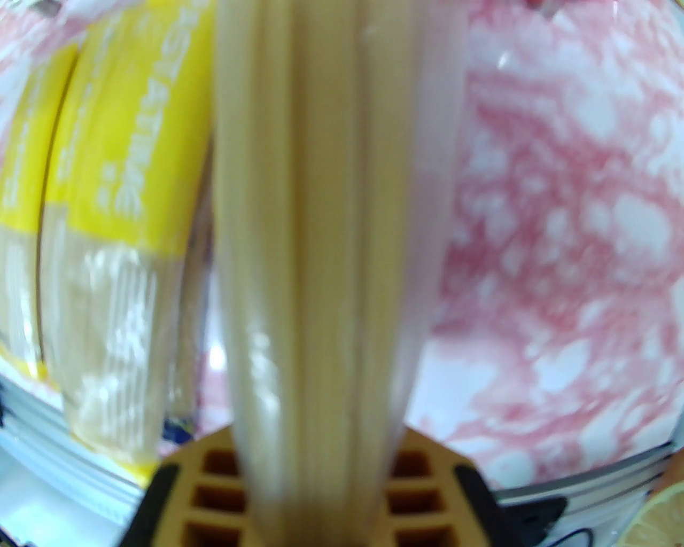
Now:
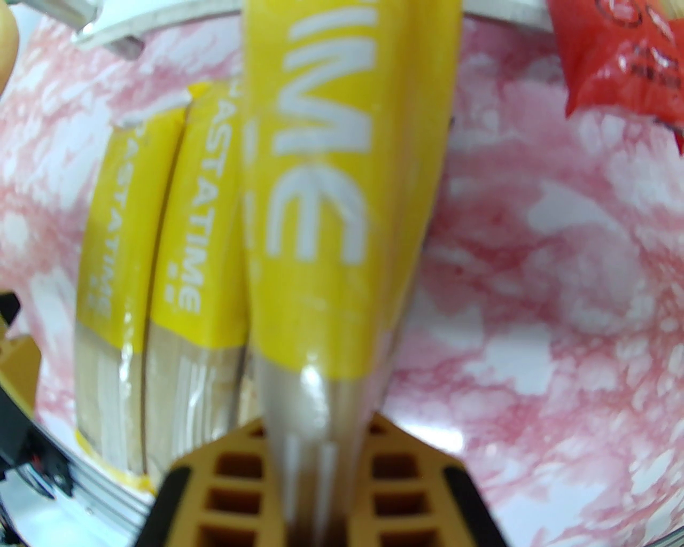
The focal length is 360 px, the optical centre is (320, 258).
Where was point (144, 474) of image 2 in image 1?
[41, 360]
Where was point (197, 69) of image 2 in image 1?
[97, 14]
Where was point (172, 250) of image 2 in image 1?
[58, 139]
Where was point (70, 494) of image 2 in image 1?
[3, 424]
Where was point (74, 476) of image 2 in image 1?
[2, 401]
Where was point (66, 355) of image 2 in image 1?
out of view
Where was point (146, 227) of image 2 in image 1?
[44, 129]
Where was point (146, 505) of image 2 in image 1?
[53, 409]
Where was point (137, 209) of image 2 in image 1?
[39, 117]
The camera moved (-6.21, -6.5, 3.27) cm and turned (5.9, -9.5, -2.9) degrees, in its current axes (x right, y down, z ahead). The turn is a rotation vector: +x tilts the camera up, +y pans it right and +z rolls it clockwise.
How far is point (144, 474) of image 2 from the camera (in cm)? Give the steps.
Match in image 1: (41, 360)
Lens distortion: too large to triangulate
Depth by eye ≈ 19.6 cm
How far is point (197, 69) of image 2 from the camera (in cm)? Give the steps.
Match in image 1: (97, 14)
Lens distortion: too large to triangulate
Depth by eye ≈ 22.1 cm
